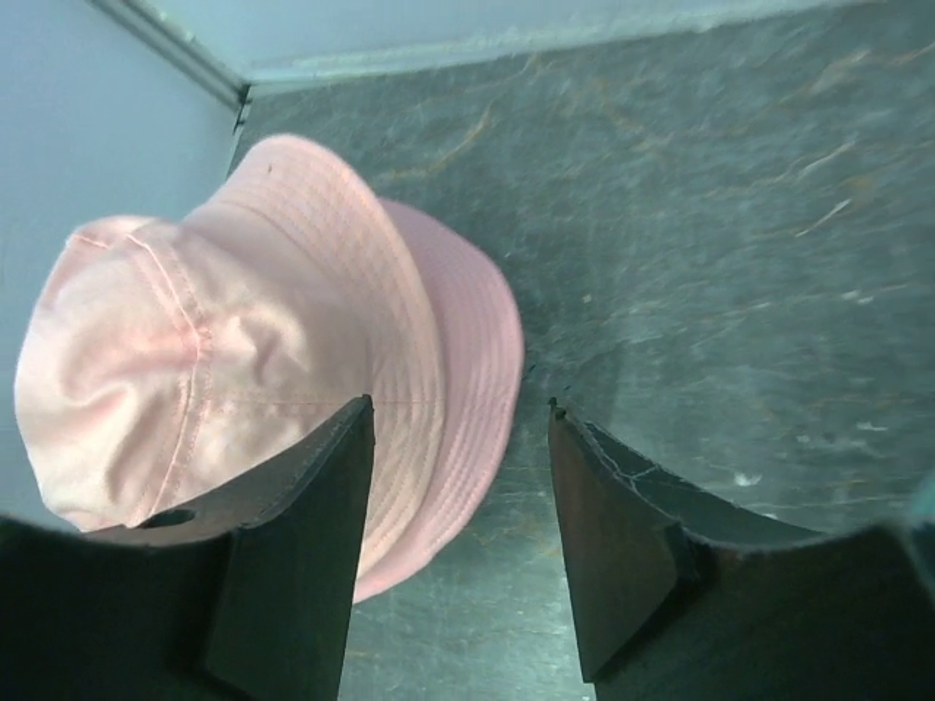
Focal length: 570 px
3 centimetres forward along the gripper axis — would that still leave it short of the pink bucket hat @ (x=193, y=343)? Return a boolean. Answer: true
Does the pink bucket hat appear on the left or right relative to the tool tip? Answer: left
